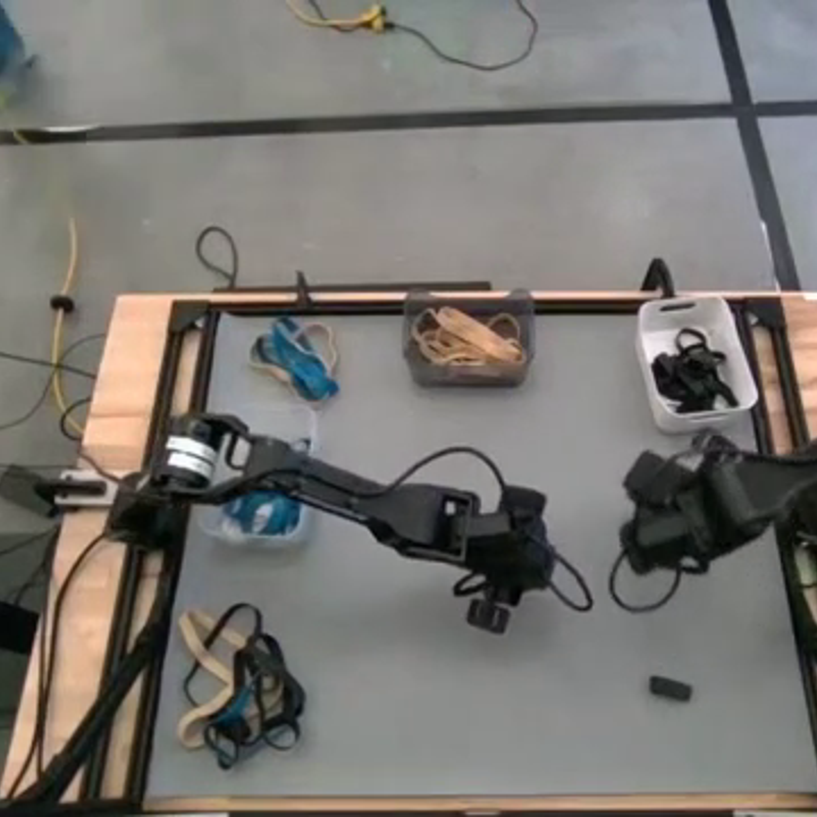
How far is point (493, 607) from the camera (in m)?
0.890
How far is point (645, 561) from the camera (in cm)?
75.5
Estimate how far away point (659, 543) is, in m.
0.749
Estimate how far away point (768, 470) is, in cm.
69.9
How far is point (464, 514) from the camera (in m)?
0.808
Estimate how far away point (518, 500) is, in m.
0.927
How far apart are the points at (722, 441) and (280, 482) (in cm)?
51.5
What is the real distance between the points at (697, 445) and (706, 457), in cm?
1.7
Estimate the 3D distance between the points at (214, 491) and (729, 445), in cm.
58.4
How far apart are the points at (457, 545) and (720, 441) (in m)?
0.341
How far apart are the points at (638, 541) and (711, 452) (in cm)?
18.6
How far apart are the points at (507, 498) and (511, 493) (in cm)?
0.9
